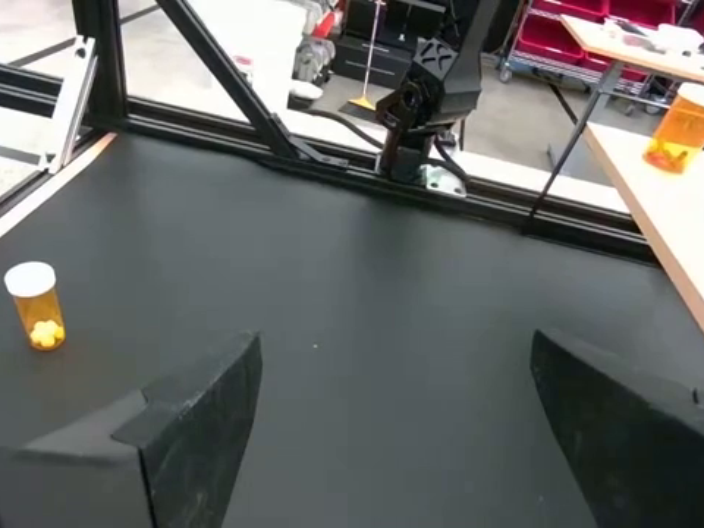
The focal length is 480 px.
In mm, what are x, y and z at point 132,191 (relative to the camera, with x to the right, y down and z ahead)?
(-225, -74, 484)

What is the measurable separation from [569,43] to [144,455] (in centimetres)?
419.4

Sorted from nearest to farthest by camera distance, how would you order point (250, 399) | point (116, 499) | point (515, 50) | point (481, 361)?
point (116, 499) → point (250, 399) → point (481, 361) → point (515, 50)

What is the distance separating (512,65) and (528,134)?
3.062 ft

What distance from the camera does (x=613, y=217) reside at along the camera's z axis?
24.04 inches

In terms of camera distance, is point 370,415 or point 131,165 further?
point 131,165

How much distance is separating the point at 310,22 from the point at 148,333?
2.480 metres

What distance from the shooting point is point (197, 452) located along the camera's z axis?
72mm

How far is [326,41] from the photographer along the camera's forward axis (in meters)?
2.855

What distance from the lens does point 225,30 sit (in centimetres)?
206.5

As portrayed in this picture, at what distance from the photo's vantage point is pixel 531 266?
0.525 meters

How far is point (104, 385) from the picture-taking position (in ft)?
1.042

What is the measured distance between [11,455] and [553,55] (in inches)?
165.06

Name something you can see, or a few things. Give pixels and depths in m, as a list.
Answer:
- lone orange bottle (34, 305): 0.302 m

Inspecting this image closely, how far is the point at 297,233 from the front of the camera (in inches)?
19.01

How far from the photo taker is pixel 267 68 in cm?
216.5

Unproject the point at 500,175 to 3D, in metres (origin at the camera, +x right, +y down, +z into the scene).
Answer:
(0.203, -0.121, 0.648)

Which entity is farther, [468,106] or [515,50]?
[515,50]
